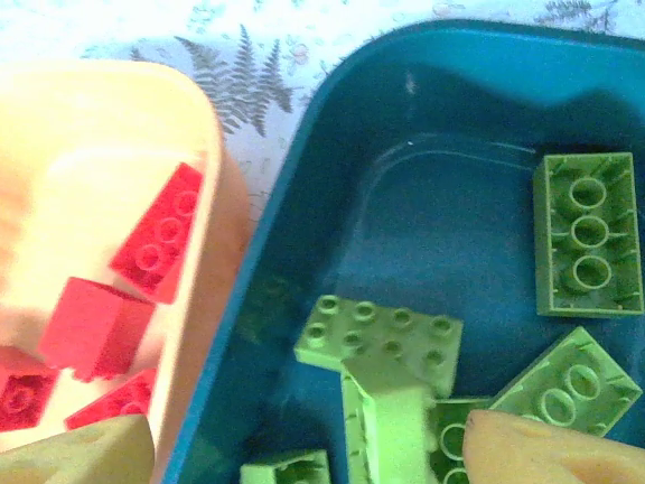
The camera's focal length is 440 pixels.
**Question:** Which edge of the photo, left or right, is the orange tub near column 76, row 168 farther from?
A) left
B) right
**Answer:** B

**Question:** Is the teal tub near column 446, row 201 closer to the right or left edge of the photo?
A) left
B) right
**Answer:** B

